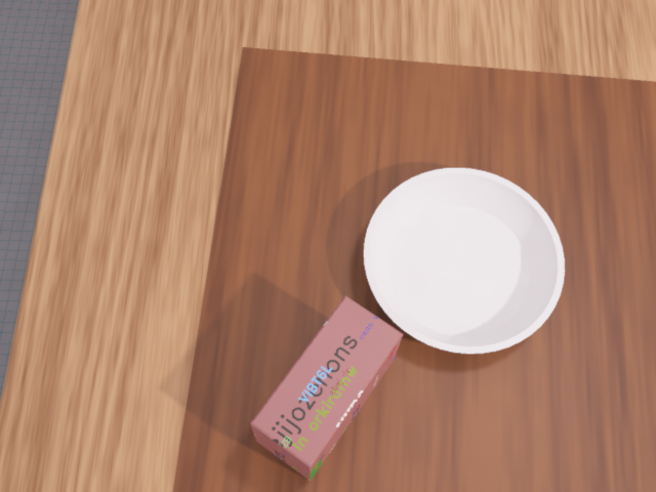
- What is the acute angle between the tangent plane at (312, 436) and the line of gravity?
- around 90 deg
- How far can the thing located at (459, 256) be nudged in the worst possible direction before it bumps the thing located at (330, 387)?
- around 0.010 meters
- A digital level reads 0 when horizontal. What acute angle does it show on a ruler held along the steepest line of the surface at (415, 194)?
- around 60 deg
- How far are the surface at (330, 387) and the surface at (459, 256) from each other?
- around 0.109 meters
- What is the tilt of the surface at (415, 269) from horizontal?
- around 0 deg
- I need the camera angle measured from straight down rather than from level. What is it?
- around 23 deg
